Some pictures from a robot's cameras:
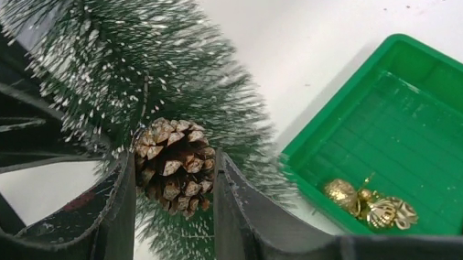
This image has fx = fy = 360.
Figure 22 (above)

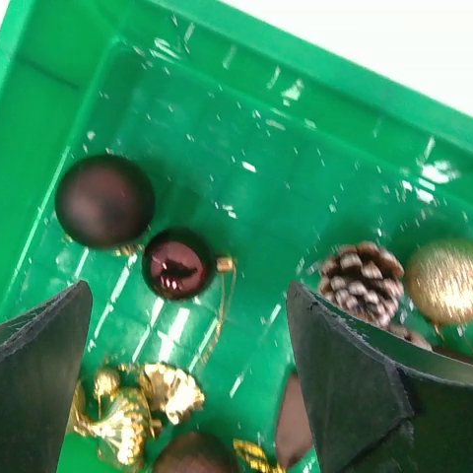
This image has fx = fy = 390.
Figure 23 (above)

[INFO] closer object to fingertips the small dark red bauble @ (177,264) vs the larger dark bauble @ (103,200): the small dark red bauble
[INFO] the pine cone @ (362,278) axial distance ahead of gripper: 15 mm
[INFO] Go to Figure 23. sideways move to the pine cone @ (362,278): right 75 mm
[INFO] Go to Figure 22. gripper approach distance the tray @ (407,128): 189 mm
